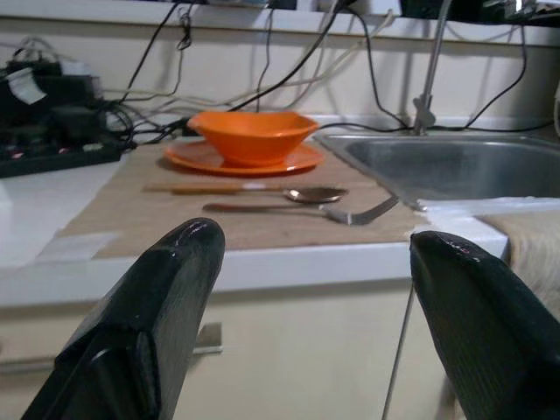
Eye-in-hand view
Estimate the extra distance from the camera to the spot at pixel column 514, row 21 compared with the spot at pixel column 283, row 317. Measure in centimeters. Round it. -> 46 centimeters
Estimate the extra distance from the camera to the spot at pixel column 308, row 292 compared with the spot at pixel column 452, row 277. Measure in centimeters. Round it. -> 25 centimeters
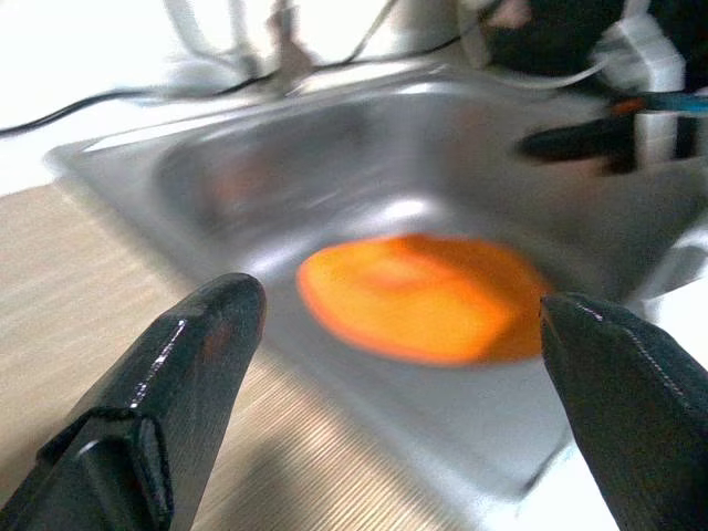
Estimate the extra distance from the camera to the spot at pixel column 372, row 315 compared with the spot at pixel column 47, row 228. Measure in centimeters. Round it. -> 12 centimeters
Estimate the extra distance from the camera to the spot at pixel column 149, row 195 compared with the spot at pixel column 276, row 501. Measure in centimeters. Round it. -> 17 centimeters
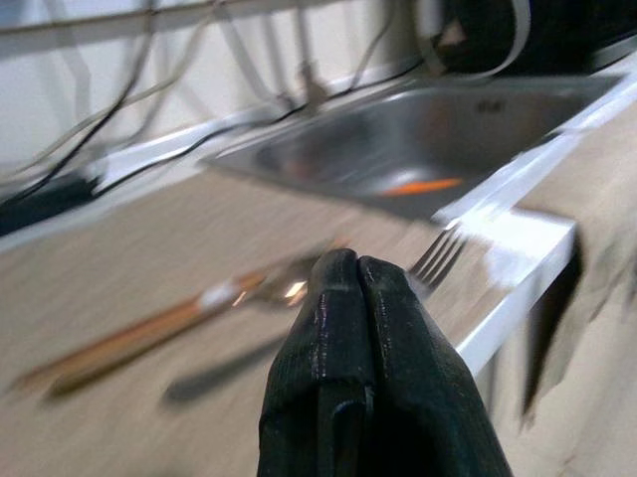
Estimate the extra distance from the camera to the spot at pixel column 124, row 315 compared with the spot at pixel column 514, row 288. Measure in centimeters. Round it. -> 4 centimeters
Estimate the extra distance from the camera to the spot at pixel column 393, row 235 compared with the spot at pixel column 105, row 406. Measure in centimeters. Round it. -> 10 centimeters
